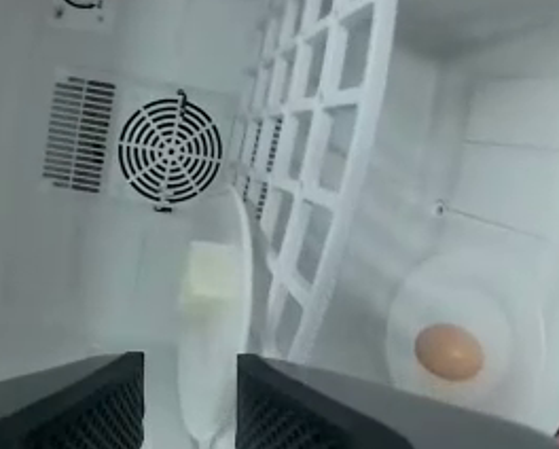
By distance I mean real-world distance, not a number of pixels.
### Judging from the image, how far is pixel (x=197, y=73) from pixel (x=17, y=255)? Reply in plain English.
The direct distance between pixel (x=197, y=73) and pixel (x=17, y=255) works out to 208 mm.

### am i right that pixel (x=354, y=386) is further from camera than pixel (x=153, y=132)
Reply YES or NO.
NO

### Where along the depth axis is pixel (x=17, y=255), counting from the camera? Reply in plain English.
The distance from the camera to pixel (x=17, y=255) is 201 mm.

